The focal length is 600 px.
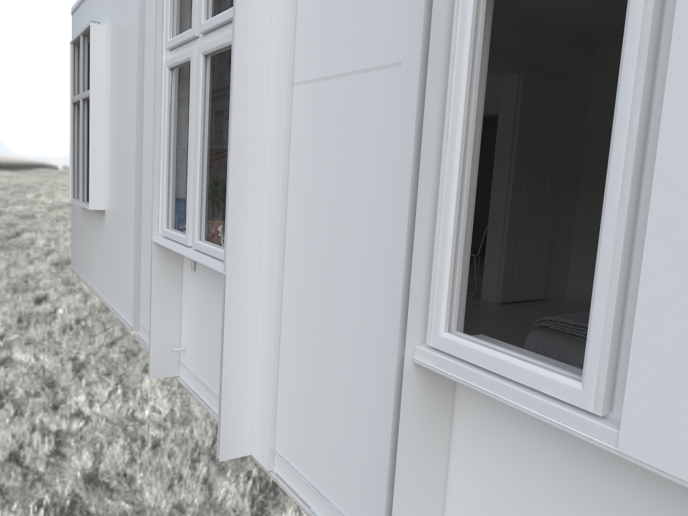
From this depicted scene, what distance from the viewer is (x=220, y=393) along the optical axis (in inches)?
97.4

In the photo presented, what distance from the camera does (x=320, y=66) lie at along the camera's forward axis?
2068 mm

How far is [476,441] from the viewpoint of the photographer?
148 cm

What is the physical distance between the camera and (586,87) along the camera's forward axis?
254 inches

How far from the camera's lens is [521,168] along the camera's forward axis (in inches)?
236

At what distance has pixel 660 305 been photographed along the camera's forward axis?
0.93 meters

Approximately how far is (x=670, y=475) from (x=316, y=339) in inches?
53.3

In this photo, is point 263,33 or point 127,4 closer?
point 263,33

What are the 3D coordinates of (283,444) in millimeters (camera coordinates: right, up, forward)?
(-242, -749, 2367)

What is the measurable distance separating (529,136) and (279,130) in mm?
4326

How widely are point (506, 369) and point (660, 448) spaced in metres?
0.33

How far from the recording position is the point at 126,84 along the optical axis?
4404 millimetres

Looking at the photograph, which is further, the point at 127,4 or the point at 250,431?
the point at 127,4

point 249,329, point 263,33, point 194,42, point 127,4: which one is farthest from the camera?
point 127,4

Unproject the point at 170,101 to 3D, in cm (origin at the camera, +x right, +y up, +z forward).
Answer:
(-91, 81, 313)

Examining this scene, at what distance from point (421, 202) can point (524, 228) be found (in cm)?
505

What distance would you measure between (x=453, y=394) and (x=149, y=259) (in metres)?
2.92

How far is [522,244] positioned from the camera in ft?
20.2

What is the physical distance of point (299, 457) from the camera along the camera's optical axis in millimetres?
2251

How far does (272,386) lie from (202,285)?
935 mm

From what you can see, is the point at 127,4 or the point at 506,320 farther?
the point at 506,320

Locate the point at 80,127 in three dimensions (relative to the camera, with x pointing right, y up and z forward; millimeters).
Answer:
(-2375, 1155, 5379)

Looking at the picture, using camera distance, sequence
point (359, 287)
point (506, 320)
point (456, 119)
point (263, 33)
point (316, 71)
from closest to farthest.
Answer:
point (456, 119) → point (359, 287) → point (316, 71) → point (263, 33) → point (506, 320)
